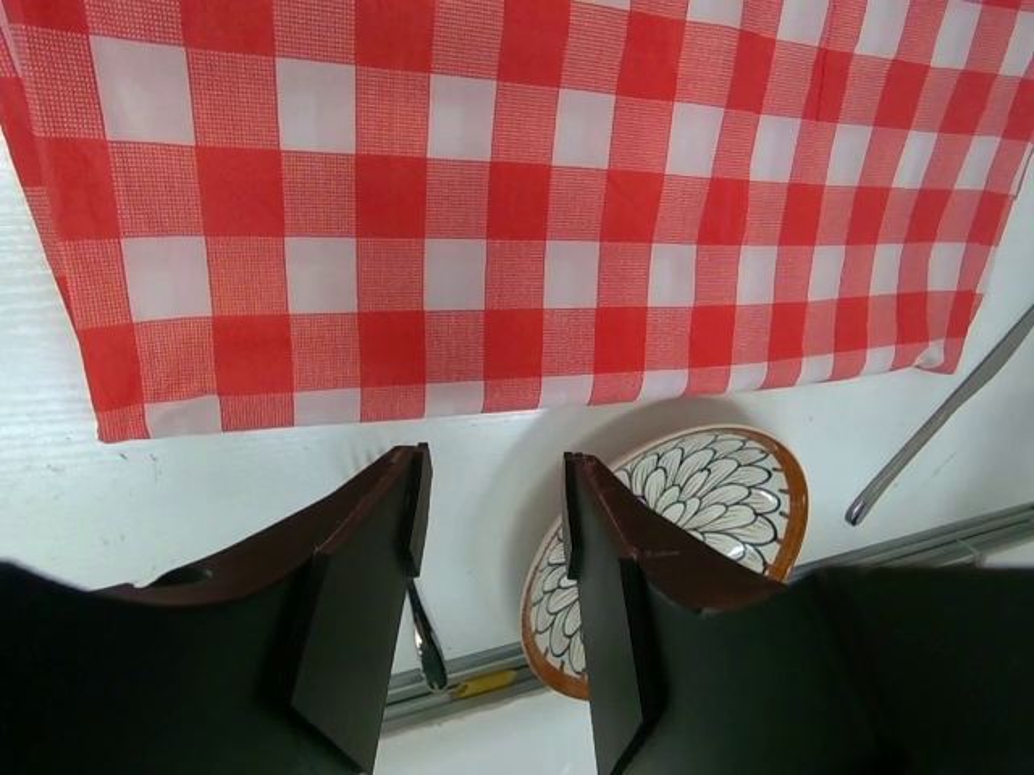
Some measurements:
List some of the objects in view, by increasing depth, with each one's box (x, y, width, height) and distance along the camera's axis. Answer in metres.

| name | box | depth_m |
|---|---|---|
| red checkered cloth | [0, 0, 1034, 441] | 0.243 |
| metal utensil | [407, 578, 42, 113] | 0.380 |
| patterned ceramic bowl | [522, 426, 286, 273] | 0.417 |
| metal utensil | [845, 307, 189, 219] | 0.487 |

